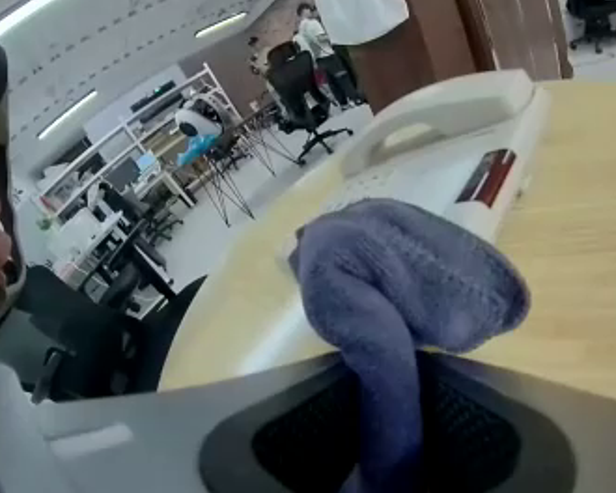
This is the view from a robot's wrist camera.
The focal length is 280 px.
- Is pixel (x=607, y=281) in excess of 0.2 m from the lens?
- No.
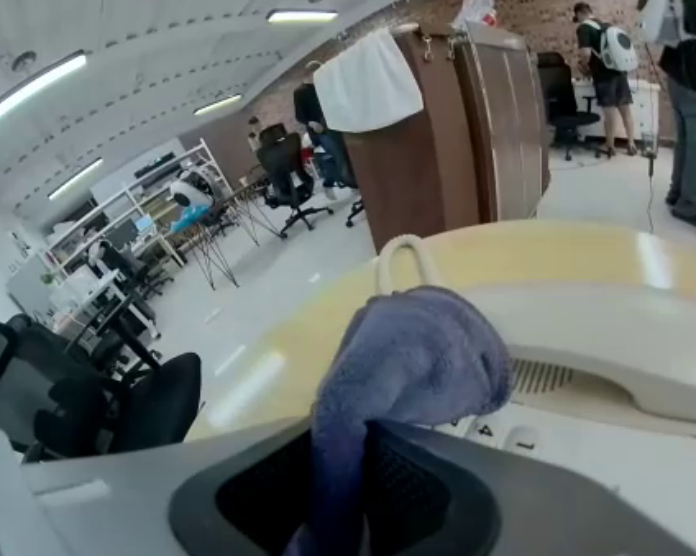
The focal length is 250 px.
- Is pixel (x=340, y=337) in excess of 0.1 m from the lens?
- Yes.
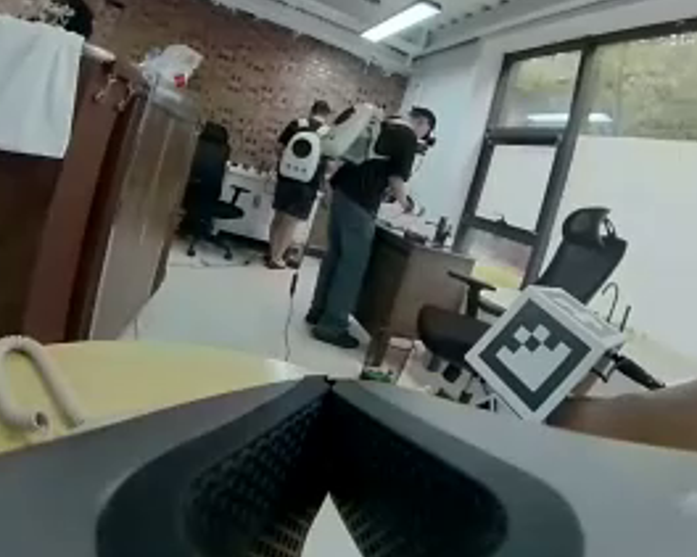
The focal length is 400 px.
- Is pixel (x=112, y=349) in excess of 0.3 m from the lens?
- Yes.
